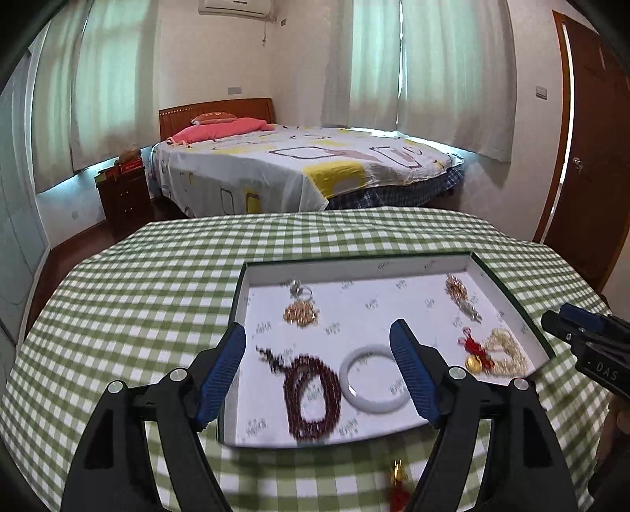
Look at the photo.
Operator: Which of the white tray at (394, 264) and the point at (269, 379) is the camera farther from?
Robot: The white tray at (394, 264)
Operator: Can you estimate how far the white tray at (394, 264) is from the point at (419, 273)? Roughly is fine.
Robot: About 5 centimetres
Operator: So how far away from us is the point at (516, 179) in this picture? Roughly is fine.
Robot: About 118 centimetres
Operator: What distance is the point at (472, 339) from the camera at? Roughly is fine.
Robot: About 22 centimetres
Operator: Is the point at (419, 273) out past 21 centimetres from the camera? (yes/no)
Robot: Yes
